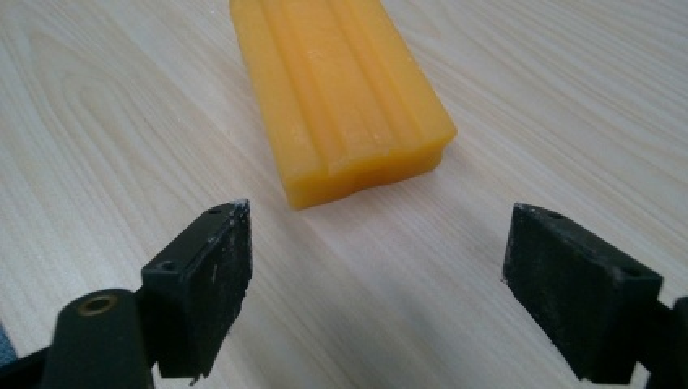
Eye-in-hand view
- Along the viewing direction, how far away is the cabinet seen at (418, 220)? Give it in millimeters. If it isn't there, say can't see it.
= can't see it
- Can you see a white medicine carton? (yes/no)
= no
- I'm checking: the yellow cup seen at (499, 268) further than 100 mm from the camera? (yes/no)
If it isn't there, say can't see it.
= can't see it
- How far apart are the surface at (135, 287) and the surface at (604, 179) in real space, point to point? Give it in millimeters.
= 213
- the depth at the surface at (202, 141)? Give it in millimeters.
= 166
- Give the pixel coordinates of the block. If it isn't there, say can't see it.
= (341, 89)
